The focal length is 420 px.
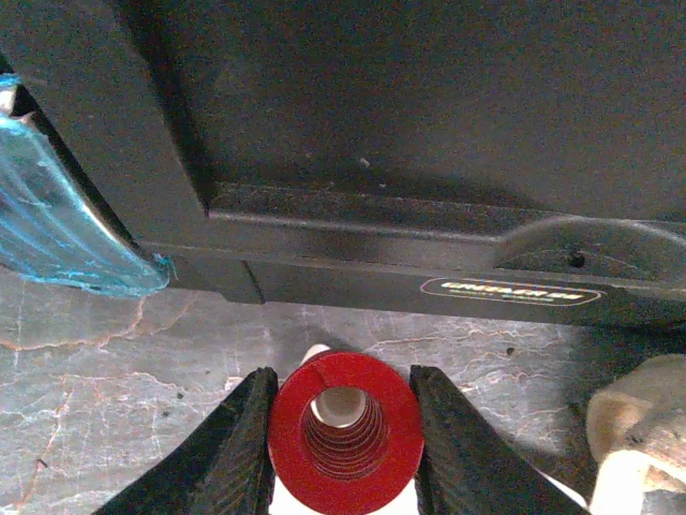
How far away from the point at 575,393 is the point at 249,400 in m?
0.16

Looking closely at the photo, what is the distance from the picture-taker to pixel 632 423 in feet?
0.47

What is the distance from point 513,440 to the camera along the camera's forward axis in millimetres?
173

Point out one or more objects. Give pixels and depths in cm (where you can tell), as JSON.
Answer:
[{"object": "large red spring", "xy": [345, 456], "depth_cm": 9.9}, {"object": "black toolbox", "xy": [429, 129]}]

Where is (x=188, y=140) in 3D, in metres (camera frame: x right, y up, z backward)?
(-0.027, 0.021, -0.071)

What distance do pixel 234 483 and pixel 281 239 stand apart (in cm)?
4.5

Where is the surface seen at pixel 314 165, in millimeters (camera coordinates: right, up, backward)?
(-7, 18, -78)

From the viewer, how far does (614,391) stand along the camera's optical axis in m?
0.16

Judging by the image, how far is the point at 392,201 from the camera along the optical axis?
3.29 inches

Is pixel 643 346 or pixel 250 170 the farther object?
pixel 643 346

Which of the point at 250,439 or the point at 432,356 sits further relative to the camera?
the point at 432,356

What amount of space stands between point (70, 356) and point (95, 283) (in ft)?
0.29

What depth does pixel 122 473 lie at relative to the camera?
16.3 cm

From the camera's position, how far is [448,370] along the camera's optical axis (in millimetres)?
182

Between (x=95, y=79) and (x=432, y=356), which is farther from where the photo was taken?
(x=432, y=356)

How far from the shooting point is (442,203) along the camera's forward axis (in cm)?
8.4

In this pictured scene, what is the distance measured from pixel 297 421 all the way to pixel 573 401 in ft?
0.47

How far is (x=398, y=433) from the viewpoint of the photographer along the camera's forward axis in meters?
0.09
